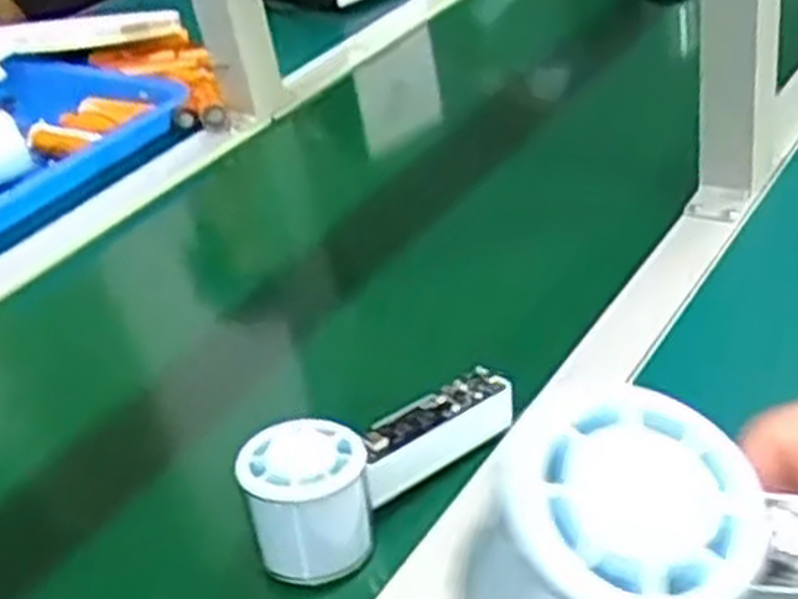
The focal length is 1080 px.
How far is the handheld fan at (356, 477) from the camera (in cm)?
53.6
